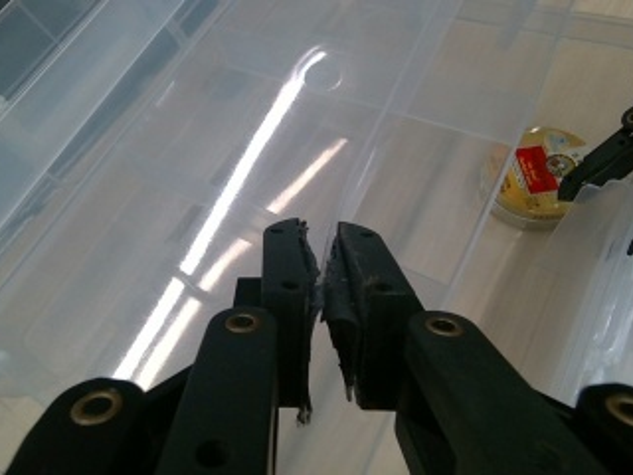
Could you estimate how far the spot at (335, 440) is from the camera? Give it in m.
Roughly 0.260 meters.
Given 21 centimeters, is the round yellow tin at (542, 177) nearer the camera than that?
Nope.
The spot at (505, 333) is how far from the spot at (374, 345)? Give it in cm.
Roughly 23.0 centimeters.
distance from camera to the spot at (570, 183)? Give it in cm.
Roughly 22.4 centimeters.
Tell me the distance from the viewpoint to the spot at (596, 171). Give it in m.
Roughly 0.214 meters.
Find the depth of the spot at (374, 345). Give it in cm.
Roughly 8.1 centimeters.
